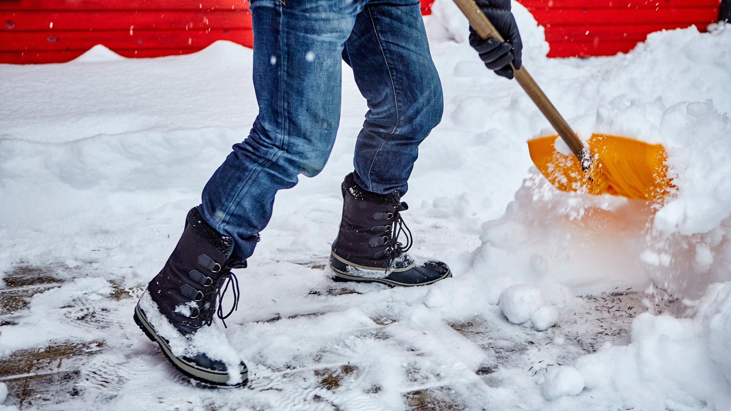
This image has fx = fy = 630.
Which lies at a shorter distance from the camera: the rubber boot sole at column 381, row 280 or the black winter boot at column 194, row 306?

The black winter boot.

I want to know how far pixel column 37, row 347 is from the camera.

1.36 m.

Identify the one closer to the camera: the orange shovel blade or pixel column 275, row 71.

Pixel column 275, row 71.

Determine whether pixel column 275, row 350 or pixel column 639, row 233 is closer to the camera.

Pixel column 275, row 350.

